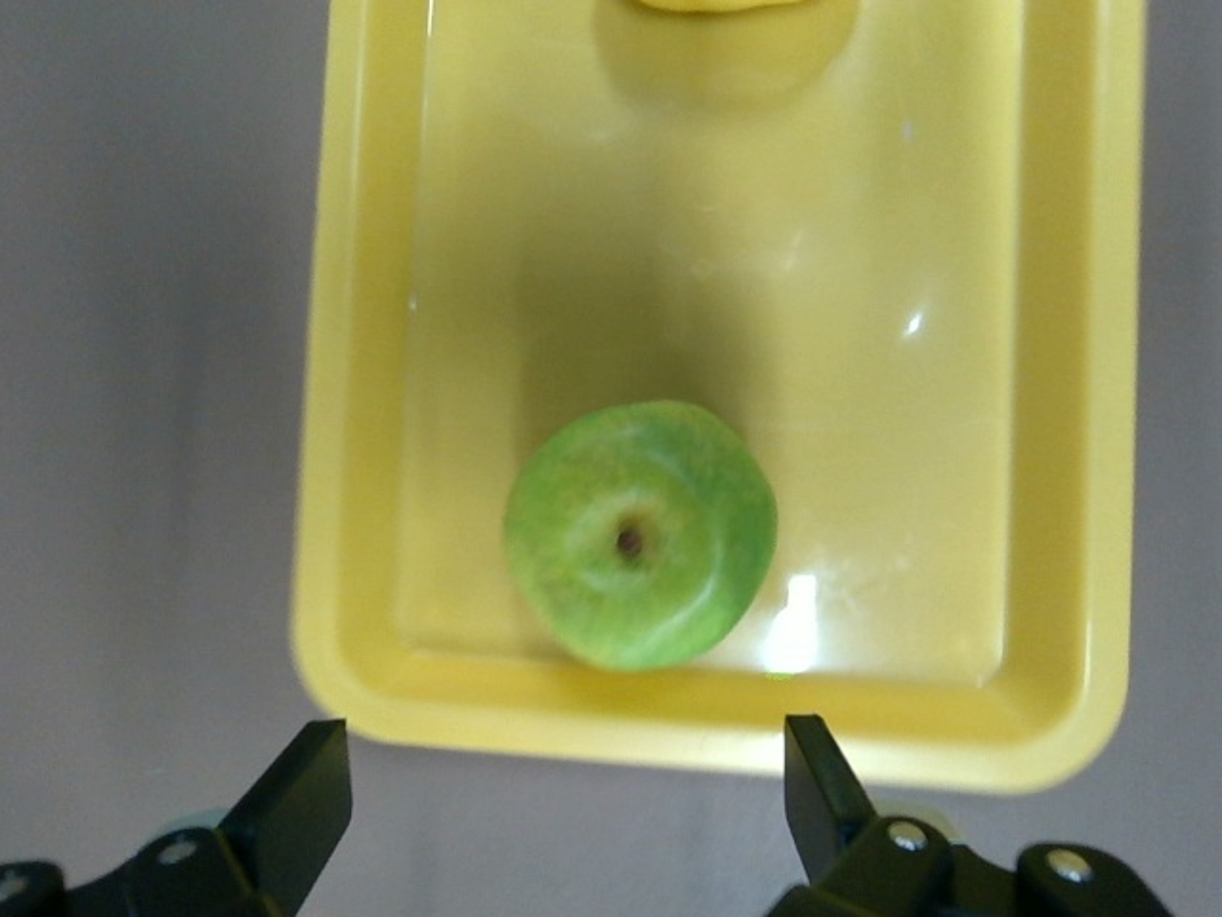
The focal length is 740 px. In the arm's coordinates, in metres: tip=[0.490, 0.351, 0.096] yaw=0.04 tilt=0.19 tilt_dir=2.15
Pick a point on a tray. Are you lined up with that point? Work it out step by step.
Tray: pixel (837, 224)
Spot straight below the gripper: (610, 644)
Offset right in the image ≈ 0.082 m
Offset up in the image ≈ 0.146 m
Image right, in the arm's axes = (cos(yaw), sin(yaw)) = (cos(0.04), sin(0.04)) = (0.999, 0.040)
Image up, in the arm's axes = (-sin(yaw), cos(yaw)) = (-0.040, 0.999)
Move = offset right × image right + offset up × image up = 0.082 × (0.999, 0.040) + 0.146 × (-0.040, 0.999) = (0.076, 0.149) m
New position = tip + move = (0.490, 0.351) + (0.076, 0.149) = (0.566, 0.500) m
Distance to move = √(0.076² + 0.149²) = 0.167 m
Lined up (within 0.02 m)? 0.167 ≥ 0.02, so no
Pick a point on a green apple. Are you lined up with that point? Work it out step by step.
Green apple: pixel (642, 511)
Spot straight below the gripper: (610, 644)
Offset right in the image ≈ 0.016 m
Offset up in the image ≈ 0.047 m
Image right, in the arm's axes = (cos(yaw), sin(yaw)) = (cos(0.04), sin(0.04)) = (0.999, 0.040)
Image up, in the arm's axes = (-sin(yaw), cos(yaw)) = (-0.040, 0.999)
Move = offset right × image right + offset up × image up = 0.016 × (0.999, 0.040) + 0.047 × (-0.040, 0.999) = (0.014, 0.048) m
New position = tip + move = (0.490, 0.351) + (0.014, 0.048) = (0.504, 0.399) m
Distance to move = √(0.014² + 0.048²) = 0.050 m
Lined up (within 0.02 m)? 0.050 ≥ 0.02, so no
